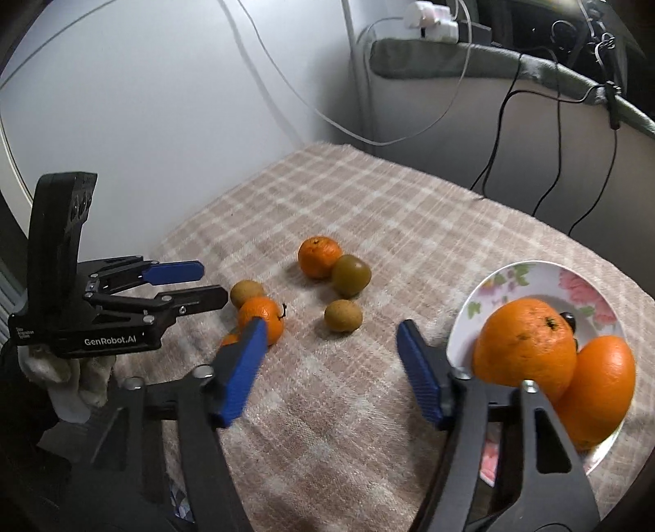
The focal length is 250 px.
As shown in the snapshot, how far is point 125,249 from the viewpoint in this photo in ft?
0.965

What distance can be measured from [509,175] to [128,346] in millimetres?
519

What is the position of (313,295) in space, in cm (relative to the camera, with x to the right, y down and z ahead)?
(-1.4, 3.2, 21.6)

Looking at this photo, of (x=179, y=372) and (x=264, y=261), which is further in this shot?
(x=264, y=261)

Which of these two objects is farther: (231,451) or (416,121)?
(416,121)

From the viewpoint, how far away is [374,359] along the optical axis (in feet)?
0.548

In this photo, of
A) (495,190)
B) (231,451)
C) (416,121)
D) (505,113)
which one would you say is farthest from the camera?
(416,121)

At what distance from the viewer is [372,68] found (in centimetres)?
38.7

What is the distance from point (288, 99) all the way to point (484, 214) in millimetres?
364

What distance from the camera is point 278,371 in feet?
0.557

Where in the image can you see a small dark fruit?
(568, 319)

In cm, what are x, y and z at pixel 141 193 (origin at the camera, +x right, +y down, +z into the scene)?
(-27.2, -9.4, 28.2)

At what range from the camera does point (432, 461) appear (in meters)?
0.108

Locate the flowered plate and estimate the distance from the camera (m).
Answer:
(516, 281), 0.156 m

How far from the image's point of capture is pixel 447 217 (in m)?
0.257

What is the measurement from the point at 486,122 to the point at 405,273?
0.317 meters

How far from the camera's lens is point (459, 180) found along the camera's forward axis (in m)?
0.420

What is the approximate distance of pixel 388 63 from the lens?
360mm

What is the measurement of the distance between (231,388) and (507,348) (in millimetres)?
126
